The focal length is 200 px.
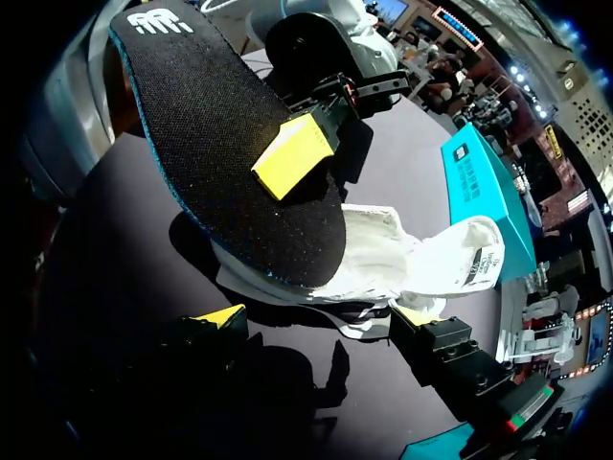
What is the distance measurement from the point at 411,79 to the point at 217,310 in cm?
280.6

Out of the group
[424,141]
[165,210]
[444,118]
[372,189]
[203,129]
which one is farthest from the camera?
[444,118]

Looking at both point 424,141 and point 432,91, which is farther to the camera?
point 432,91

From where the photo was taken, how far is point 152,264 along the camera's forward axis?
0.527 feet

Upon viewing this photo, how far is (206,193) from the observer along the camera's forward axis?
0.065 m

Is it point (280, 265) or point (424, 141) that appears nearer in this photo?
point (280, 265)

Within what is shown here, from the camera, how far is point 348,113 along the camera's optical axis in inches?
4.73

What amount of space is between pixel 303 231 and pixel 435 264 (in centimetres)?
10.9

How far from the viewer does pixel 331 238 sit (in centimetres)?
13.9

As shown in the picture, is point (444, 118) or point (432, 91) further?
point (444, 118)

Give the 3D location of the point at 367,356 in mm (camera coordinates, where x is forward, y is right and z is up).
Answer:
(215, 59, -151)

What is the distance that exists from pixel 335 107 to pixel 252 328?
20.5 cm

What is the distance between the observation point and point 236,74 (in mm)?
69

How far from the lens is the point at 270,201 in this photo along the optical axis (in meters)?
0.093

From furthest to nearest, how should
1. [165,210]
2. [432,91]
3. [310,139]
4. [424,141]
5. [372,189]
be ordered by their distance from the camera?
[432,91] > [424,141] > [372,189] > [165,210] > [310,139]

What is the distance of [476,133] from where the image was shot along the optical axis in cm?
41.5

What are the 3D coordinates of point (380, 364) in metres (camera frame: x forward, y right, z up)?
(0.216, 0.079, -0.168)

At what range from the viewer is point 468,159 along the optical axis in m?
0.378

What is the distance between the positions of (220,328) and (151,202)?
208mm

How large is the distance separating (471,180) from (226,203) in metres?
0.486

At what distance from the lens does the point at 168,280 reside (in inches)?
6.43

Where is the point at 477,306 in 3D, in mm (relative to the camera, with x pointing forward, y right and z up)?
(335, 358, -160)

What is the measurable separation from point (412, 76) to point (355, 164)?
8.241 feet
